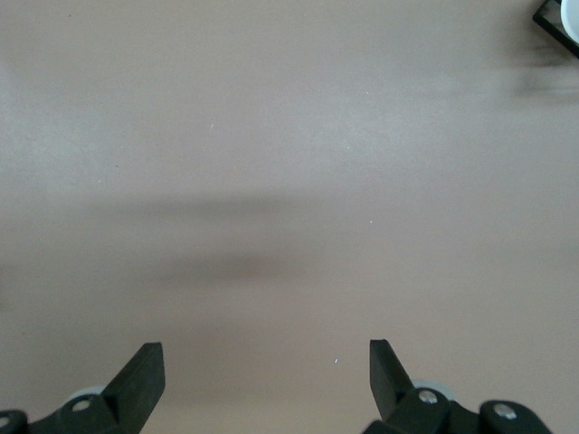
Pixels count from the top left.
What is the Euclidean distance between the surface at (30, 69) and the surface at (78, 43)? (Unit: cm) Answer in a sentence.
As the crow flies, the surface at (30, 69) to the surface at (78, 43) is 7.9 cm.
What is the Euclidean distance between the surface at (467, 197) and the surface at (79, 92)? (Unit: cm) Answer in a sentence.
As the crow flies, the surface at (467, 197) to the surface at (79, 92) is 56.5 cm.
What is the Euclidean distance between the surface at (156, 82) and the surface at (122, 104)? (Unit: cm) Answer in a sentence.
As the crow flies, the surface at (156, 82) to the surface at (122, 104) is 5.7 cm.
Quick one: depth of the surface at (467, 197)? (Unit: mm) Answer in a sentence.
The range from the camera to the surface at (467, 197) is 490 mm.
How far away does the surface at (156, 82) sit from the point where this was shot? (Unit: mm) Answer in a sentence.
Relative to the camera, the surface at (156, 82) sits at a depth of 480 mm.
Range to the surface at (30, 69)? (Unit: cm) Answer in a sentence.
The surface at (30, 69) lies at roughly 48.4 cm from the camera.
